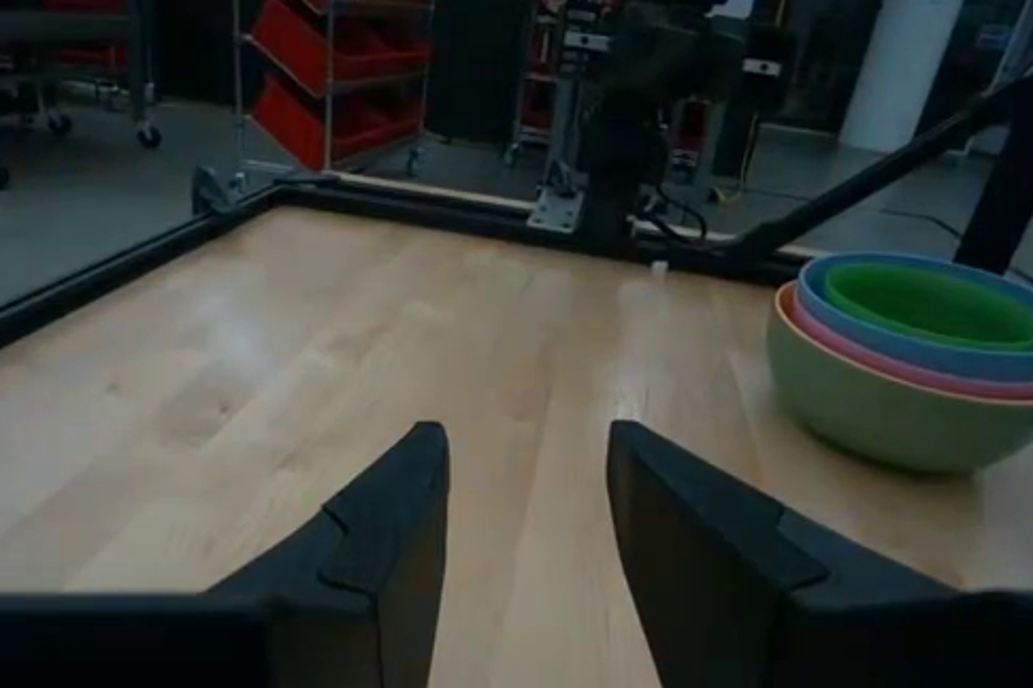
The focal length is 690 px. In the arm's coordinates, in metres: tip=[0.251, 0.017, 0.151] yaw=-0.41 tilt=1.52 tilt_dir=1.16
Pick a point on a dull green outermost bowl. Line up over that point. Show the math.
Dull green outermost bowl: at (895, 405)
Going straight down, the gripper lands: below the image
Error right in the image ~ 0.246 m
Error up in the image ~ 0.253 m
Image right, in the arm's axes = (cos(yaw), sin(yaw)) = (cos(-0.41), sin(-0.41)) = (0.917, -0.399)
Image up, in the arm's axes = (-sin(yaw), cos(yaw)) = (0.399, 0.917)
Move = error right * image right + error up * image up = 0.246 * (0.917, -0.399) + 0.253 * (0.399, 0.917) = (0.327, 0.134) m
Goal = tip + move = (0.251, 0.017) + (0.327, 0.134) = (0.578, 0.151) m
Distance to move = sqrt(0.327**2 + 0.134**2) = 0.353 m
Already lined up (within 0.02 m)? 0.353 >= 0.02, so no
